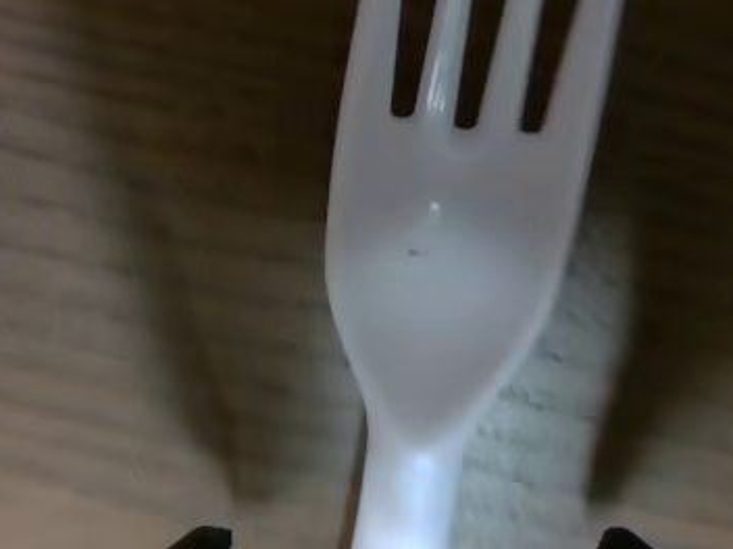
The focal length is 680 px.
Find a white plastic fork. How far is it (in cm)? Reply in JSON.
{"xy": [452, 198], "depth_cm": 6.6}
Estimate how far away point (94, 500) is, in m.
0.105
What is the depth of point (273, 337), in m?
0.086
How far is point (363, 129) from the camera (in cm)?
6.6
